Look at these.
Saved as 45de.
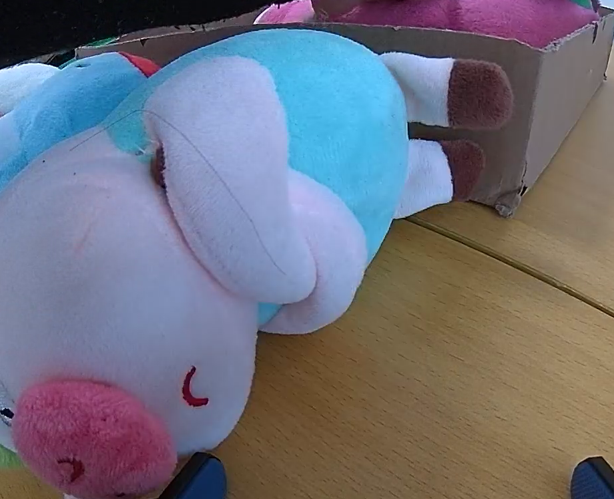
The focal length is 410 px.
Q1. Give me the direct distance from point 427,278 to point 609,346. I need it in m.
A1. 0.075 m

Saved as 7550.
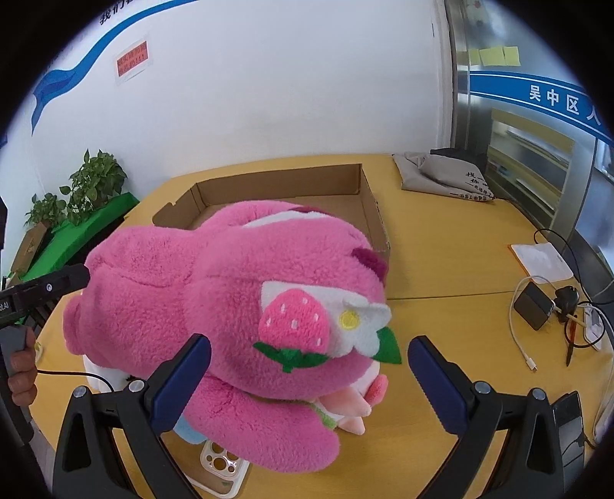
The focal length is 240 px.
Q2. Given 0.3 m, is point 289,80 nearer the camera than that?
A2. No

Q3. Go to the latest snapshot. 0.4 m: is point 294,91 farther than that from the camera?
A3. Yes

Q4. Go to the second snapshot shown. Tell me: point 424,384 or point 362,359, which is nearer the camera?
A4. Point 424,384

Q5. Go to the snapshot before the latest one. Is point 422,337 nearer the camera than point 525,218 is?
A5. Yes

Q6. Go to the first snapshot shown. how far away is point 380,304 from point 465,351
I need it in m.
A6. 0.036 m

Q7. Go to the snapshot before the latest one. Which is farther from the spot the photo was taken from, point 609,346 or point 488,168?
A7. Point 488,168

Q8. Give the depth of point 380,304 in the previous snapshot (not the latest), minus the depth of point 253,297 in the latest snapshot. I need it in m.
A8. 0.035 m

